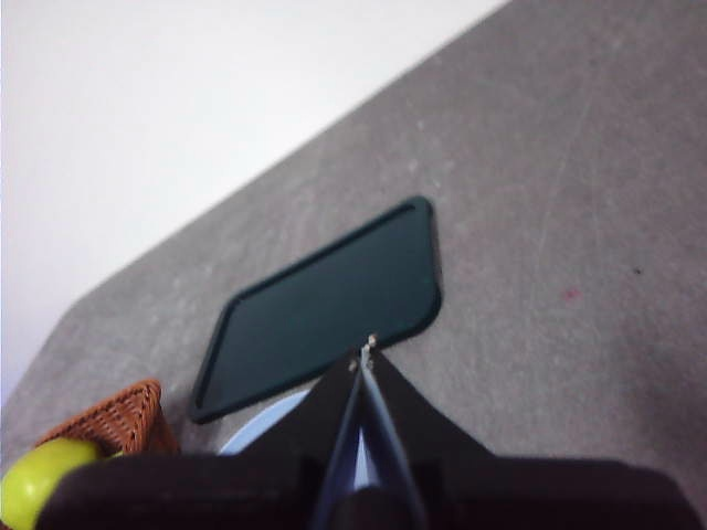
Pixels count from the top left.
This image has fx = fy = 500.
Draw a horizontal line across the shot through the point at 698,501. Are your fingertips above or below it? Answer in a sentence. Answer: The fingertips appear above the point at 698,501 in the shot.
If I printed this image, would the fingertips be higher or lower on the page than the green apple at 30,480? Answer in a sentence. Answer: The fingertips are higher in the image.
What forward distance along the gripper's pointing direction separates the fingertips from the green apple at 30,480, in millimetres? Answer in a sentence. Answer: The forward offset of the green apple at 30,480 from the gripper's fingertips along the approach axis is 208 millimetres.
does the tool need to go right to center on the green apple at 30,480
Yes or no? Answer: no
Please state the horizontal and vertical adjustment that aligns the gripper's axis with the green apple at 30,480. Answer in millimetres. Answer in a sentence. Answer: Aligning the claw with the green apple at 30,480 in gripper coordinates takes 270 millimetres left and 238 millimetres down.
